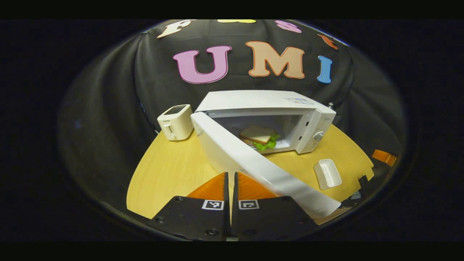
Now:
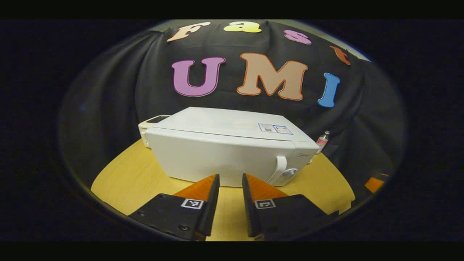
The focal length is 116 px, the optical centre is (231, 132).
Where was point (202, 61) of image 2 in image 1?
[207, 50]
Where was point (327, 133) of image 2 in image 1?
[331, 104]
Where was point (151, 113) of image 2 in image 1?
[161, 107]
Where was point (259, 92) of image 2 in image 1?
[268, 73]
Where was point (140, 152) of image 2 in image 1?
[166, 148]
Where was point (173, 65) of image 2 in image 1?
[175, 57]
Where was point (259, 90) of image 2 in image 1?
[268, 72]
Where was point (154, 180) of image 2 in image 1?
[196, 171]
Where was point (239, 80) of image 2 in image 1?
[247, 65]
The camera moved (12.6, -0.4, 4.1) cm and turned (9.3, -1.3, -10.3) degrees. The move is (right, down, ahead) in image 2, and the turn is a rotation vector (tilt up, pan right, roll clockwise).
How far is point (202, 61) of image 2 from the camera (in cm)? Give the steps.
In image 1: (207, 50)
Lens distortion: too large to triangulate
Depth ≈ 48.2 cm
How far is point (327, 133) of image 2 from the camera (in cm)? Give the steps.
In image 1: (331, 104)
Lens distortion: too large to triangulate
Depth ≈ 50.8 cm
